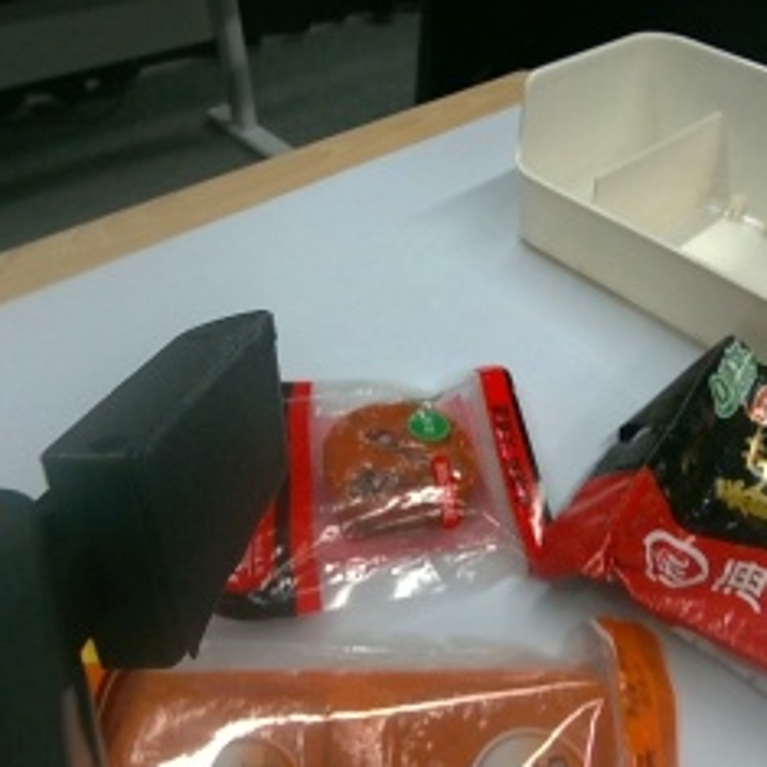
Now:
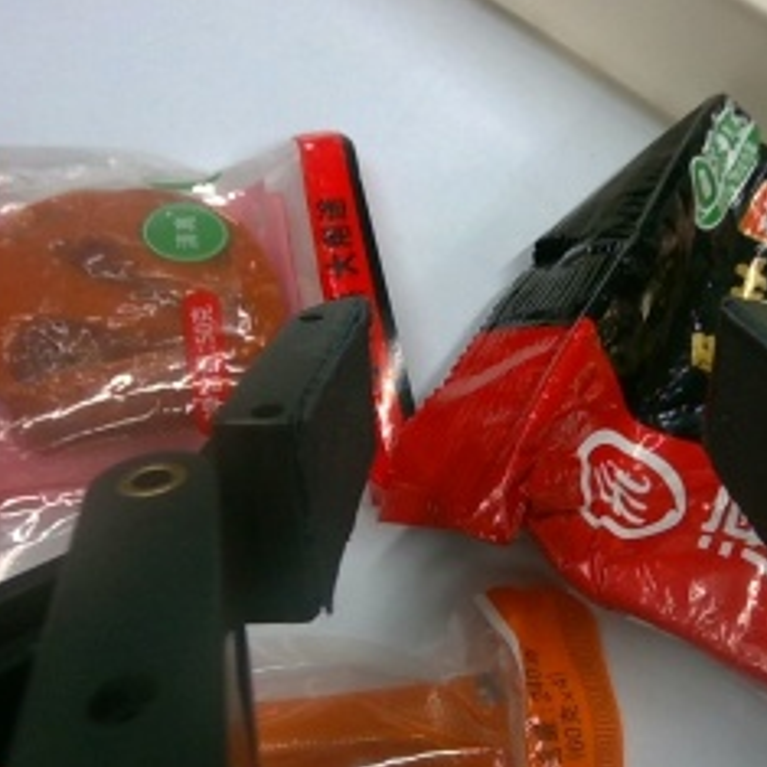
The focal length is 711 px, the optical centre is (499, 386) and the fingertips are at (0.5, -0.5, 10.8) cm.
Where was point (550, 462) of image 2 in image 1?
[628, 542]
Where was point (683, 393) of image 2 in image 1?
[708, 513]
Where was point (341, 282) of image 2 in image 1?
[508, 451]
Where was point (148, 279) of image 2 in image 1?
[412, 449]
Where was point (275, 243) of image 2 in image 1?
[469, 429]
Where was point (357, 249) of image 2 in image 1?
[516, 432]
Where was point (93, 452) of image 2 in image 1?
[390, 535]
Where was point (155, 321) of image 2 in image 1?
[418, 470]
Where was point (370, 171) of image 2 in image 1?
[520, 387]
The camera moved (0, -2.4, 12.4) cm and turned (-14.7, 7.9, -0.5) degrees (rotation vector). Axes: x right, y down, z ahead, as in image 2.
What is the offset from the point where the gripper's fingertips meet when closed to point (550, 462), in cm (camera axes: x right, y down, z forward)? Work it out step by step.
Same point in image 1: (628, 542)
Lens distortion: small
With the camera's turn undone = (628, 542) rotated by (14.7, -7.9, 0.5) degrees = (526, 357)
Parallax in y = 357 − 462 = -105 px
Pixels from centre = 357 − 386 = -29 px
Depth = (focal length × move down − pixels from centre × move ahead) / parallax = (711 × (-2.4) − (-29) × 12.4) / (-105) = (-1706.4 − (-359.6)) / (-105) = -1346.8 / (-105) = 12.8 cm
Right of the camera = (x − centre x) × depth / focal length = (550 − 499) × 12.8 / 711 = 0.9 cm
Down from the camera = (y − centre y) × depth / focal length = (462 − 386) × 12.8 / 711 = 1.4 cm
Offset = (right, down, depth) − fingertips = (0.9, 1.4, 12.8) − (0.5, -0.5, 10.8) = (0.4, 1.9, 2.0) cm
Between the fingers? no
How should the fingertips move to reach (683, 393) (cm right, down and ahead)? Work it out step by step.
Same point in image 1: (708, 513)
Lens distortion: small
With the camera's turn undone = (708, 513) rotated by (14.7, -7.9, 0.5) degrees = (602, 329)
Parallax in x = 602 − 683 = -81 px
Pixels from centre = 602 − 499 = 103 px
Depth = (focal length × move right − pixels from centre × move ahead) / parallax = (711 × 0 − 103 × 12.4) / (-81) = (0 − 1277.2) / (-81) = -1277.2 / (-81) = 15.8 cm
Right of the camera = (x − centre x) × depth / focal length = (683 − 499) × 15.8 / 711 = 4.1 cm
Down from the camera = (y − centre y) × depth / focal length = (393 − 386) × 15.8 / 711 = 0.2 cm
Offset = (right, down, depth) − fingertips = (4.1, 0.2, 15.8) − (0.5, -0.5, 10.8) = (3.6, 0.7, 5.0) cm
Between the fingers? no
